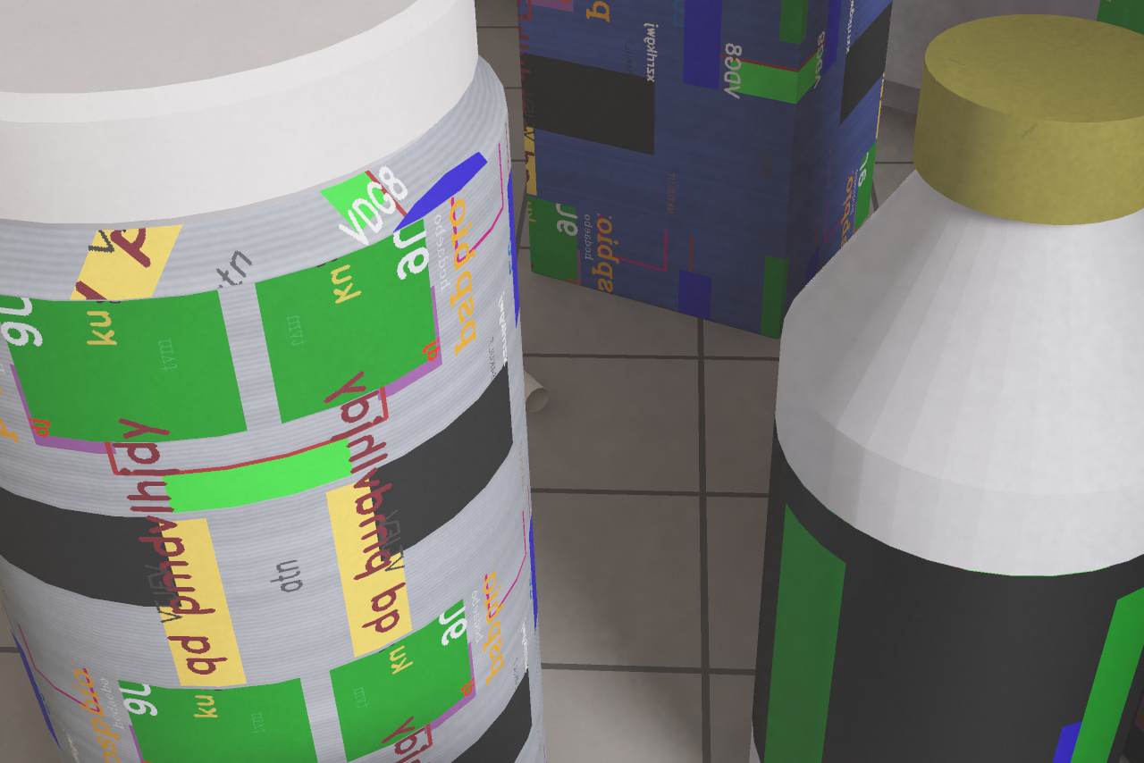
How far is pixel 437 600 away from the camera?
184mm

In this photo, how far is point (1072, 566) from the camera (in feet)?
0.580

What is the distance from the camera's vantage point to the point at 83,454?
15.5 centimetres

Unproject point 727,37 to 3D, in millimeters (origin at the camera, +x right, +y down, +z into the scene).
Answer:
(35, -77, 317)

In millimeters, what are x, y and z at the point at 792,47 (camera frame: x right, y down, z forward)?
(48, -73, 311)

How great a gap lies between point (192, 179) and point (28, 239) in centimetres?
1.9

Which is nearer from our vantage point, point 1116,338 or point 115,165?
point 115,165

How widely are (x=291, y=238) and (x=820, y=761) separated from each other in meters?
0.120

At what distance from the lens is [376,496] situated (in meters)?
0.168

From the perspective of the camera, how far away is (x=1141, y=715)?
0.803 feet

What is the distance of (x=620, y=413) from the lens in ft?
1.103

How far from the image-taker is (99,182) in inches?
5.41

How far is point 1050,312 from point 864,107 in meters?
0.214

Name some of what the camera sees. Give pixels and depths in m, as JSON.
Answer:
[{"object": "bottle", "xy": [971, 429], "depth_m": 0.170}]

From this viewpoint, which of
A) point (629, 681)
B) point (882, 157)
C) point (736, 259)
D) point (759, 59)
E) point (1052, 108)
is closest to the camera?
point (1052, 108)

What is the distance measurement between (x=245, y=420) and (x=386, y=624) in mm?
39

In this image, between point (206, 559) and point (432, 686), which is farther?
point (432, 686)

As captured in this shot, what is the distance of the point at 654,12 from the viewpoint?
32.3cm
